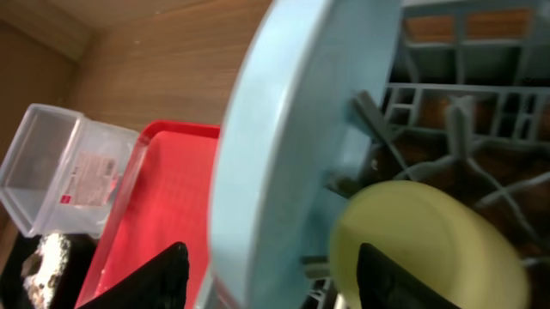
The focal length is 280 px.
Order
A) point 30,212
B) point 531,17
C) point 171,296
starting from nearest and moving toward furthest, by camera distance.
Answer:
point 171,296, point 531,17, point 30,212

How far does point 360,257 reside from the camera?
3.59 inches

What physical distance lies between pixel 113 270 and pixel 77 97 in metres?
0.542

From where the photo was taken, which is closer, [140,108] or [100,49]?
[140,108]

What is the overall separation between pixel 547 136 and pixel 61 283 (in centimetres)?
58.1

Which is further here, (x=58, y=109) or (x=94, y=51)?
(x=94, y=51)

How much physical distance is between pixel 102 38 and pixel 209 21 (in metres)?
0.471

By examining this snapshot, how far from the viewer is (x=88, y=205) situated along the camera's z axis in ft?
1.339

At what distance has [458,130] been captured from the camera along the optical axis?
15.2 centimetres

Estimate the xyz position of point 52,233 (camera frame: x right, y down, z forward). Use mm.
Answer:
(-303, 110, 381)

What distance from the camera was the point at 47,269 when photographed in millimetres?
525

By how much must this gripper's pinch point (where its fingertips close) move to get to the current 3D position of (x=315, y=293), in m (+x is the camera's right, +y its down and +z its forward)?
(0.035, 0.077, 0.127)

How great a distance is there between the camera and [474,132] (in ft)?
0.650

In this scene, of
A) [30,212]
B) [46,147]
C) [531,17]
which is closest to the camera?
[531,17]

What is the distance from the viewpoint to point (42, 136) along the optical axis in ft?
1.929

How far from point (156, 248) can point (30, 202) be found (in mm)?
316

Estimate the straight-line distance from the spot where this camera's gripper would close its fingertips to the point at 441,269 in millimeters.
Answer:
57

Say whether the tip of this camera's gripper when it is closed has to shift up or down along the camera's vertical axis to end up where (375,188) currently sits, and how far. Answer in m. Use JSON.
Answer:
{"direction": "up", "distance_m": 0.020}

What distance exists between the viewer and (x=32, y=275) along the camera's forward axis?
54.9 cm

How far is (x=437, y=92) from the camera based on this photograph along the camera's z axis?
0.213 m

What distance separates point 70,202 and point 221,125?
240 mm

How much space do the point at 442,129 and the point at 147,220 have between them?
0.377m

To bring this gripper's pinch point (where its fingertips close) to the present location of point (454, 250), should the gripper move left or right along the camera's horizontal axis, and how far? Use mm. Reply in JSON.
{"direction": "right", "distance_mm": 61}

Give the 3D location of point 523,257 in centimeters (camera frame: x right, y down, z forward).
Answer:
(15.0, 6.3, 16.5)

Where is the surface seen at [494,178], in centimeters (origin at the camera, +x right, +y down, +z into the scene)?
(15.0, 1.7, 18.6)

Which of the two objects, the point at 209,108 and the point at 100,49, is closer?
the point at 209,108

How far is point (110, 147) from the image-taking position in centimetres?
42.2
